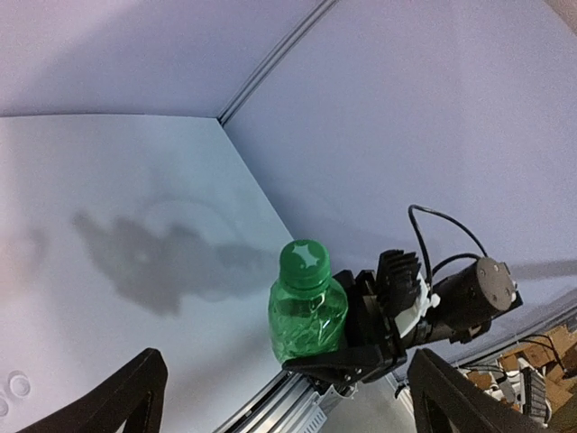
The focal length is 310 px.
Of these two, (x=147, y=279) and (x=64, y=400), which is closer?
(x=64, y=400)

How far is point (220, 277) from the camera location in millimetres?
609

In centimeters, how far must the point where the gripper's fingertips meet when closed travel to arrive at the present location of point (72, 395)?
41.2

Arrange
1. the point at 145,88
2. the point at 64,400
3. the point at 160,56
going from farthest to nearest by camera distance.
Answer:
the point at 145,88 → the point at 160,56 → the point at 64,400

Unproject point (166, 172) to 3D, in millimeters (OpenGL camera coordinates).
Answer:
(-276, 91, -664)

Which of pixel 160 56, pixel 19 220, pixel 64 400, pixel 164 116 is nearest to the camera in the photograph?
pixel 64 400

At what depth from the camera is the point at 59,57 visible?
1.388ft

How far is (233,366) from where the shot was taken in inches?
20.00

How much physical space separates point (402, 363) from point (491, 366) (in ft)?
2.26

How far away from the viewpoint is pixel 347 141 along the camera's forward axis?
78.8cm

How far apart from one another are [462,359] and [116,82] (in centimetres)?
113.0

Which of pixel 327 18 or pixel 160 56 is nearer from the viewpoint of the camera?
pixel 160 56

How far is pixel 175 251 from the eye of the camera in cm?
56.9

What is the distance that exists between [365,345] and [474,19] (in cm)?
76.6

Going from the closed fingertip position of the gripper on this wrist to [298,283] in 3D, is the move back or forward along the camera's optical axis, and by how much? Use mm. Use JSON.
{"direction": "forward", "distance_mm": 81}

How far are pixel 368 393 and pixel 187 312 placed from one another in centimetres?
52.5

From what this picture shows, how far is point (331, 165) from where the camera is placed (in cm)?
82.6

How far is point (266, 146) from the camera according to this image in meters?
0.93

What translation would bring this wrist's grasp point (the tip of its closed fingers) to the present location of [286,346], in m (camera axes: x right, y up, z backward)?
(-0.001, -0.048, -0.123)

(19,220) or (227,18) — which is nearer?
(19,220)

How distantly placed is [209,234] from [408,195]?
48.9cm

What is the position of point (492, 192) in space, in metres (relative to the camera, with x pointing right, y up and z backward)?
(0.487, 0.047, -0.613)

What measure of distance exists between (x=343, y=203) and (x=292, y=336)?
25.49 inches

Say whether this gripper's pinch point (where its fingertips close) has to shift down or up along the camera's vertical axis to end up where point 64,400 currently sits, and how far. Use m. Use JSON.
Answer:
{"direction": "down", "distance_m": 0.204}

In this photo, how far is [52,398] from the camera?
0.28 meters

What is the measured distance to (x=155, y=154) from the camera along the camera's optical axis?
668mm

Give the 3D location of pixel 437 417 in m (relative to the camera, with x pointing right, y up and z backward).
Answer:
(0.048, -0.065, -0.075)
